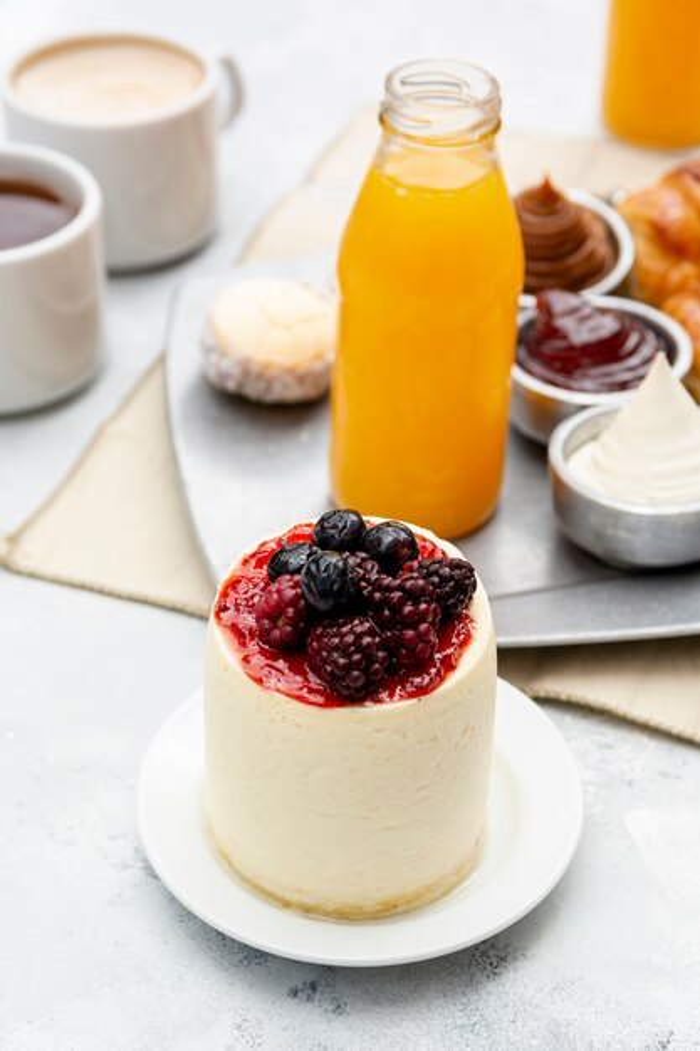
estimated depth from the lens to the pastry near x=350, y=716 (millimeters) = 639
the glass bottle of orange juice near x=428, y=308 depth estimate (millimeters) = 749
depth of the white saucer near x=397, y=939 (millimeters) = 658
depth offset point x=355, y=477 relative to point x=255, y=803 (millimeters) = 134
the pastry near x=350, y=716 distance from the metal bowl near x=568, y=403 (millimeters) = 215
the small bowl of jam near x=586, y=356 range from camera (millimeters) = 834
